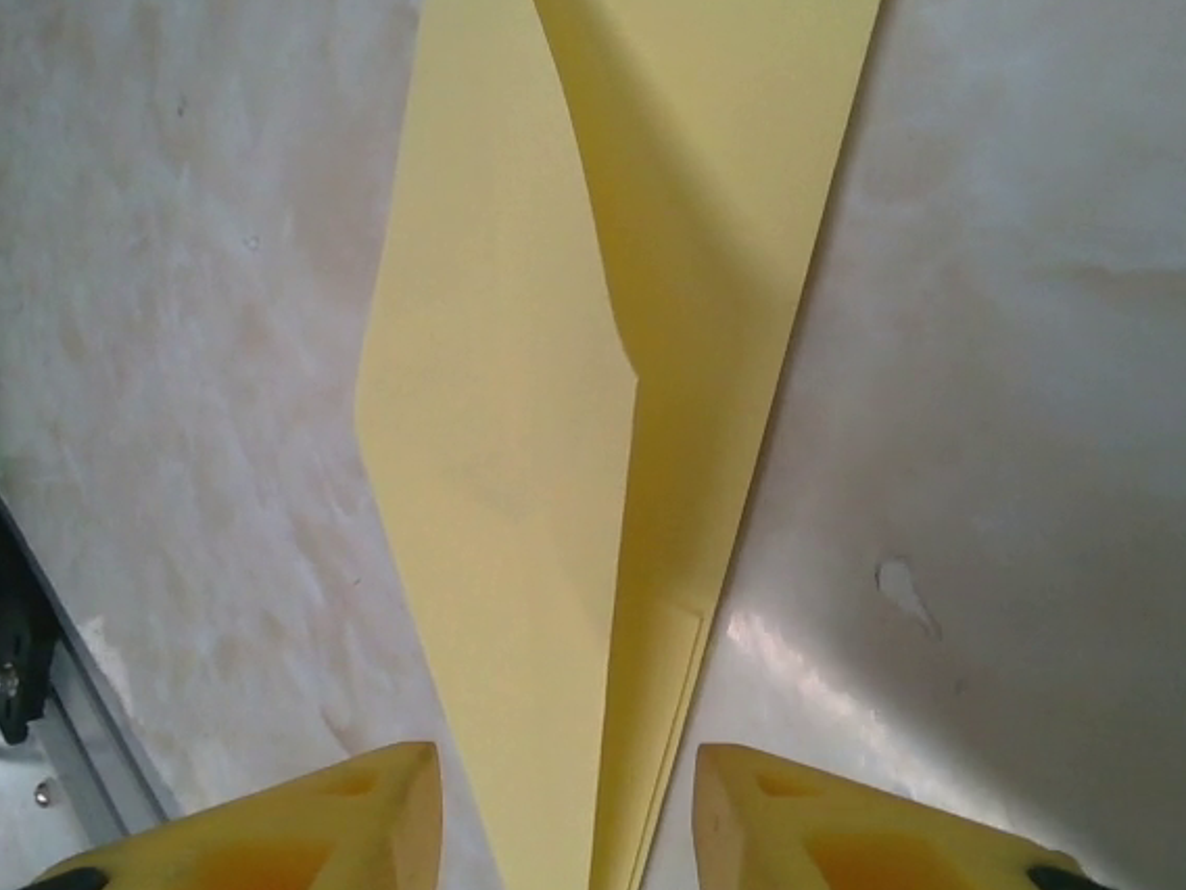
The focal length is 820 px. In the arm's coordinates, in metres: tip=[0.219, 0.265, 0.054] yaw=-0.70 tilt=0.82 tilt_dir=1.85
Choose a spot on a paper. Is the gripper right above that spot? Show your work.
Paper: at (704, 78)
Going straight down, the gripper lands at: (755, 699)
Error right in the picture ~ -0.007 m
Error up in the picture ~ 0.096 m
Picture right, in the arm's axes = (cos(yaw), sin(yaw)) = (cos(-0.70), sin(-0.70)) = (0.765, -0.644)
Picture up, in the arm's axes = (-sin(yaw), cos(yaw)) = (0.644, 0.765)
Move = error right * picture right + error up * picture up = -0.007 * (0.765, -0.644) + 0.096 * (0.644, 0.765) = (0.056, 0.078) m
Goal = tip + move = (0.219, 0.265) + (0.056, 0.078) = (0.275, 0.343) m
Distance to move = sqrt(0.056**2 + 0.078**2) = 0.096 m
Lined up (within 0.02 m)? 0.096 >= 0.02, so no
